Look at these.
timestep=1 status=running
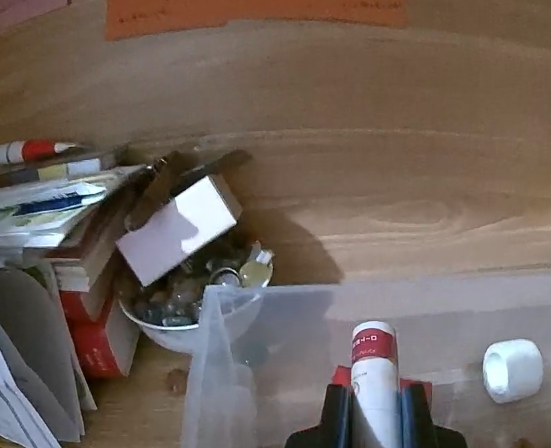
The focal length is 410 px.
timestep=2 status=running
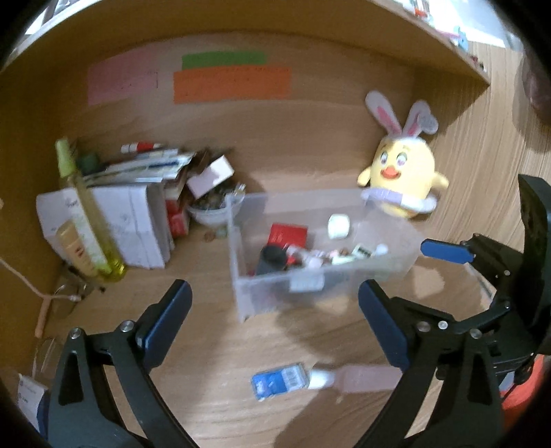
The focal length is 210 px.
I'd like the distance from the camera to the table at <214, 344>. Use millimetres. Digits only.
201
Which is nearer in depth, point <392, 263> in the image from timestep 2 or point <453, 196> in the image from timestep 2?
point <392, 263> in the image from timestep 2
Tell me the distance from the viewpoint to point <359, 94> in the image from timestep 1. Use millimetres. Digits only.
283
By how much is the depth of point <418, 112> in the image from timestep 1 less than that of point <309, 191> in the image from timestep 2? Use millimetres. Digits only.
45
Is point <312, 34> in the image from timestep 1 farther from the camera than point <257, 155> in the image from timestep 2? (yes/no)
No.
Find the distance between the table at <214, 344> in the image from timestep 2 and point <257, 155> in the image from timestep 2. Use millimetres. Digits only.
332
